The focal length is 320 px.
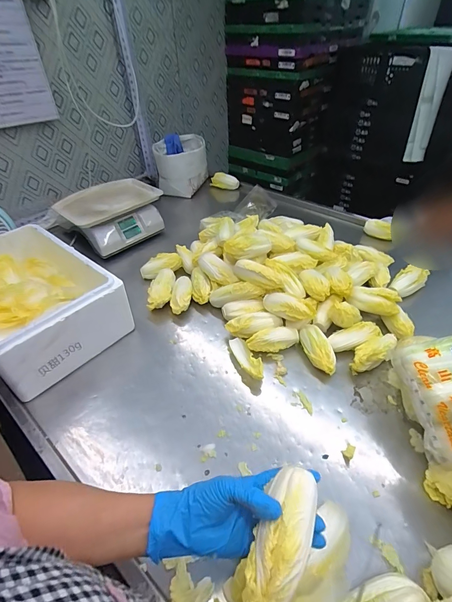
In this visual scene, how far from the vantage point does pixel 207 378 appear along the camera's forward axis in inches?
25.62

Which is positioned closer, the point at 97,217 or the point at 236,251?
the point at 236,251

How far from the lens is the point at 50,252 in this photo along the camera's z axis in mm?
867

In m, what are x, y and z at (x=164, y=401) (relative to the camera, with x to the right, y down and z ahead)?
(-0.119, 0.193, 0.615)

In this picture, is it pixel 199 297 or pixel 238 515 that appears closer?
pixel 238 515

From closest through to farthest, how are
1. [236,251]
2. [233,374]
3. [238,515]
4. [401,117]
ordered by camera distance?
[238,515], [233,374], [236,251], [401,117]

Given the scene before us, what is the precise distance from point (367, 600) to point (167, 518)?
24.6 centimetres

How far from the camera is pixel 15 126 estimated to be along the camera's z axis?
1.02 metres

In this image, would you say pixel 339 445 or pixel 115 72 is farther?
pixel 115 72

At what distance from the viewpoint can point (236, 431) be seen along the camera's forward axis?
56.8cm

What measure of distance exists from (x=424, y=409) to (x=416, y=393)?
0.083 ft

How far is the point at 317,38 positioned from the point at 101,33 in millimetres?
849

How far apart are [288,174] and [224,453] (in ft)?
4.71

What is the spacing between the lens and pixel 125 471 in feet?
1.70

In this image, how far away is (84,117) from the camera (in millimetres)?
1153

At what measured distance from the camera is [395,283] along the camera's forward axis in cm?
80.3

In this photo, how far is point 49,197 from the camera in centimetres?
118.6

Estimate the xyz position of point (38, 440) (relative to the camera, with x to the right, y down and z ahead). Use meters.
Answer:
(-0.315, 0.234, 0.537)

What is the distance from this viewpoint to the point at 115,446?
547mm

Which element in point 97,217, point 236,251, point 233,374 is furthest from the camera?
point 97,217

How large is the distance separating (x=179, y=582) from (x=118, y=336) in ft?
1.49

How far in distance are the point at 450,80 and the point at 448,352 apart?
1334 mm

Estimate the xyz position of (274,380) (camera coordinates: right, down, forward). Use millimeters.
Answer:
(98, 159, 642)
